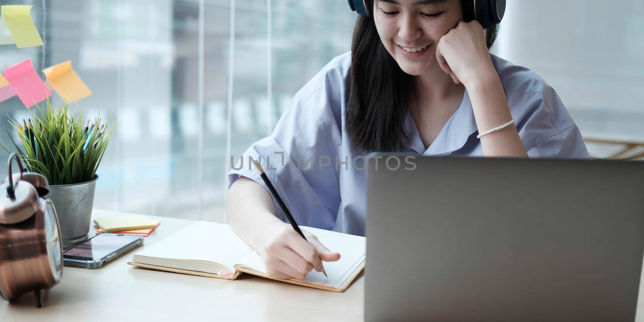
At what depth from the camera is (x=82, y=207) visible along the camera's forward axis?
3.09ft

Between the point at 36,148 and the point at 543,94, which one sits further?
the point at 543,94

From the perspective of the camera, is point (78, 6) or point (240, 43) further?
point (240, 43)

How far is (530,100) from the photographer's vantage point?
1107 mm

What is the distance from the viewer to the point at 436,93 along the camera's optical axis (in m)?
1.23

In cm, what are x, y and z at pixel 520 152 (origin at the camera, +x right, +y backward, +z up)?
(38, -95, 2)

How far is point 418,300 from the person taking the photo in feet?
1.99

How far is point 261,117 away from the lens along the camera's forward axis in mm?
2271

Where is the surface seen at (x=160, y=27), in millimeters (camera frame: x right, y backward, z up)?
(-664, -2051, 549)

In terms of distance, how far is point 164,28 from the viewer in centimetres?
206

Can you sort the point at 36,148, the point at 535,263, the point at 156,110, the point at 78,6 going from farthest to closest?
the point at 156,110, the point at 78,6, the point at 36,148, the point at 535,263

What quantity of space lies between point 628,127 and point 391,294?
2.30 m

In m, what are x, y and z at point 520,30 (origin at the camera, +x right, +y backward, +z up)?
(0.96, -2.40, 0.63)

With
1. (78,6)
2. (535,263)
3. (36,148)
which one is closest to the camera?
(535,263)

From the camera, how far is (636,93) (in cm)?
236

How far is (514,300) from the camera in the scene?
0.60 m

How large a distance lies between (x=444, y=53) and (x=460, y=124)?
175 millimetres

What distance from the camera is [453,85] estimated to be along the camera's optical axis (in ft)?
4.00

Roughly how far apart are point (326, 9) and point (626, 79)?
145cm

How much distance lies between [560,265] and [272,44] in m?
1.78

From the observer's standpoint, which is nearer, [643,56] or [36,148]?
[36,148]

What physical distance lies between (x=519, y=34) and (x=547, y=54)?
16 cm

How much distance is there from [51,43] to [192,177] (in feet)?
2.83
